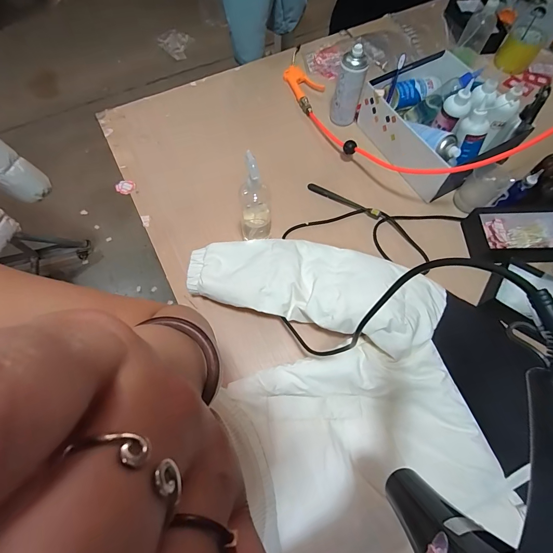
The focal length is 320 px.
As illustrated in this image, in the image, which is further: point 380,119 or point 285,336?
point 380,119

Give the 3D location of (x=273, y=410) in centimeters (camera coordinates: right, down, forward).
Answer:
(-0.5, 23.3, 55.8)

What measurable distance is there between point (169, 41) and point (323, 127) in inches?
82.48

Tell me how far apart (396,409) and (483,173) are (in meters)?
0.621

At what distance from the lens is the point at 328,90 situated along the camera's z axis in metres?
0.923

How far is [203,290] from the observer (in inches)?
24.53

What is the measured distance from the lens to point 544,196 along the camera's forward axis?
0.710 metres

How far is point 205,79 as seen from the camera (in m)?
0.947

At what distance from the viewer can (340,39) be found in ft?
3.334

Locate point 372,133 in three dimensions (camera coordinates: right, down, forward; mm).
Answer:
(246, -366, 826)

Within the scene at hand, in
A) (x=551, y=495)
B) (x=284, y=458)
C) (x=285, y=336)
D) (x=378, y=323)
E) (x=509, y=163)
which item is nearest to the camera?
(x=551, y=495)

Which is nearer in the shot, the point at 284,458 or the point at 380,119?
the point at 284,458

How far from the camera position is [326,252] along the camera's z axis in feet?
2.185

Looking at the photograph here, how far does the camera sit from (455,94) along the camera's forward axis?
28.89 inches

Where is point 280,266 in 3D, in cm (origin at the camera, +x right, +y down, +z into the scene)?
(0.9, -1.9, 63.6)

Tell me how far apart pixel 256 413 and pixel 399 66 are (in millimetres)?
833

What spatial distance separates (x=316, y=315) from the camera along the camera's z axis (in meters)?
0.597

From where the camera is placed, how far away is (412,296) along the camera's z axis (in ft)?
2.038

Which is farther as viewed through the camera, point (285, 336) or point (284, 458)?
point (285, 336)

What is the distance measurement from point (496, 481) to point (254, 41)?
3.797 ft

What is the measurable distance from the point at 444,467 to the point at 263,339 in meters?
0.382

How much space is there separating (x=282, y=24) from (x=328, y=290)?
90.2 cm

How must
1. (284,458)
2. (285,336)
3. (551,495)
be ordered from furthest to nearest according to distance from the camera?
(285,336), (284,458), (551,495)
